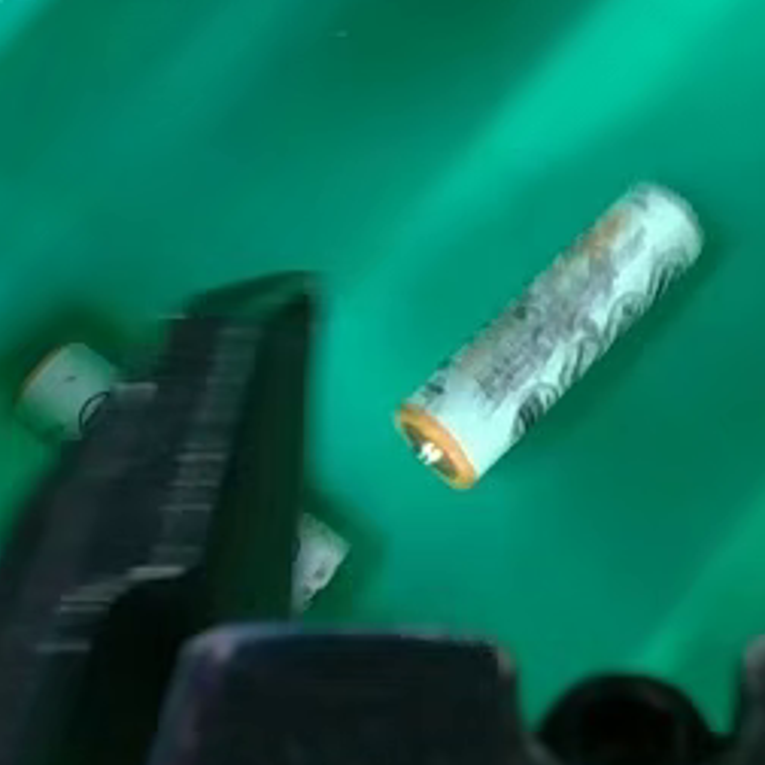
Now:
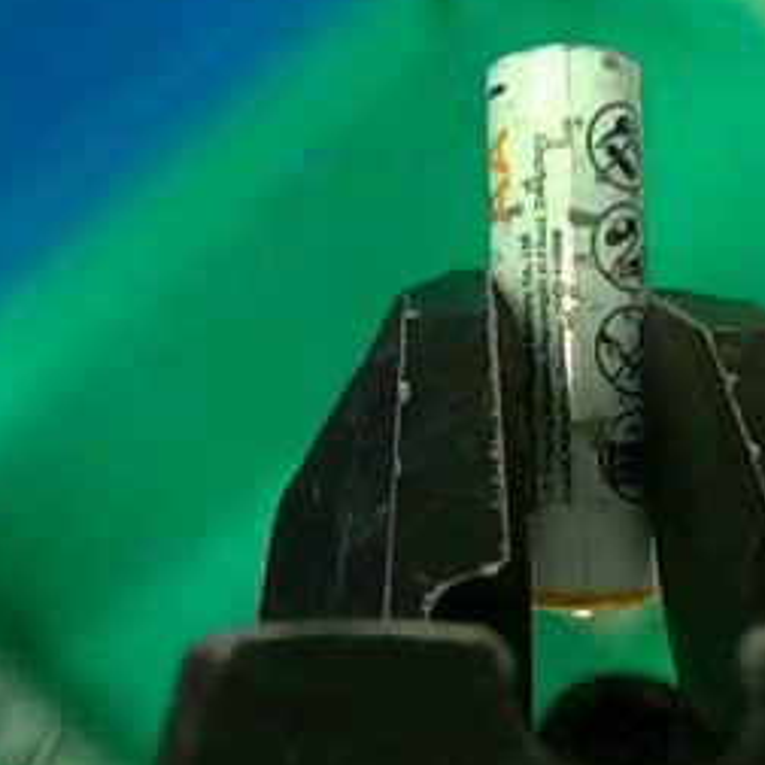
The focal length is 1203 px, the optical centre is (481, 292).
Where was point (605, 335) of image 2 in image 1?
moved
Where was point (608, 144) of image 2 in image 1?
moved
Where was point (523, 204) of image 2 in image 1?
moved
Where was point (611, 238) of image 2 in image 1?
moved
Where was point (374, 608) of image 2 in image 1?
on the gripper
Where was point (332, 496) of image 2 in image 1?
on the gripper
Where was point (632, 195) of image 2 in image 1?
moved
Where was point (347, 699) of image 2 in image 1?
on the gripper
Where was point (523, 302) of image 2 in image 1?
moved
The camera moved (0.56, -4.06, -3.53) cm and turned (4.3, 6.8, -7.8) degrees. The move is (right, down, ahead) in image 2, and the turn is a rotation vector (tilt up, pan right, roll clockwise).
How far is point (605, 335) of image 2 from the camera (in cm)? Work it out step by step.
Same point in image 1: it moved, so can't triangulate
Estimated depth ≈ 10.1 cm
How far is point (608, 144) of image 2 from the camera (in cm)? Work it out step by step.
Same point in image 1: it moved, so can't triangulate
Estimated depth ≈ 10.5 cm
